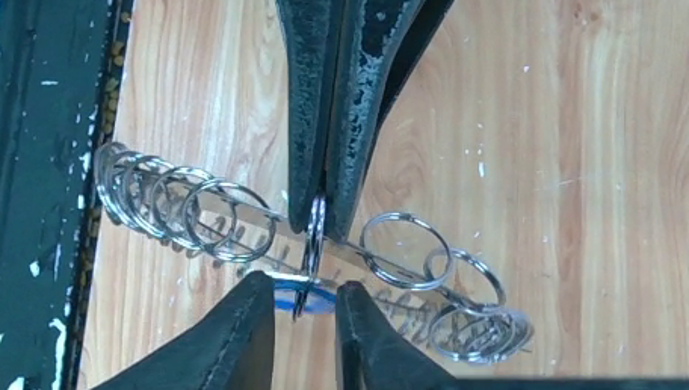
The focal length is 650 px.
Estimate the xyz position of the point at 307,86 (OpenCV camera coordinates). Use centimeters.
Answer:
(-0.7, -2.0, 11.9)

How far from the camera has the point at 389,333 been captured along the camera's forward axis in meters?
0.106

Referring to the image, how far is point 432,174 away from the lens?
0.377m

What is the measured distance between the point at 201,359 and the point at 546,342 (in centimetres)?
30.6

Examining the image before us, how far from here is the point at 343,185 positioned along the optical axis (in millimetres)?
127

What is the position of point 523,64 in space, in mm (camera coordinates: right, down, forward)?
(108, -79, 397)

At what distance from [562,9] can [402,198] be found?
15.9 cm

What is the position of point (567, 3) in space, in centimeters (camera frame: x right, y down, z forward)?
(13.9, -11.9, 40.9)

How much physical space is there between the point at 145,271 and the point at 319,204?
243 mm

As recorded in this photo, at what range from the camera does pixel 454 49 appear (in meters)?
0.394

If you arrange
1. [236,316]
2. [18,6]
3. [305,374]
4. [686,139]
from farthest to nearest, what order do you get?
[686,139] → [18,6] → [305,374] → [236,316]

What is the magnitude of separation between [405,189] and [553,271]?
9.7 centimetres

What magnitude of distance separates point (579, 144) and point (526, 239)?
0.068 m

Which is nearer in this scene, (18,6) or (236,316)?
(236,316)

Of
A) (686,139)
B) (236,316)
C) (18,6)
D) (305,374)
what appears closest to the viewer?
(236,316)

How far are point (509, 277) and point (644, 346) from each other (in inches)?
3.42

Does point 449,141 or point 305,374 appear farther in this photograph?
point 449,141

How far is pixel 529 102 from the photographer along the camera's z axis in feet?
1.289

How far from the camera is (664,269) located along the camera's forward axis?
1.248 ft

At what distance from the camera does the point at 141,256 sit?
34.9 centimetres

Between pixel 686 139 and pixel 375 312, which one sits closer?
pixel 375 312

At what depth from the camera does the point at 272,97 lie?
375mm

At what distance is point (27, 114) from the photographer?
1.173ft
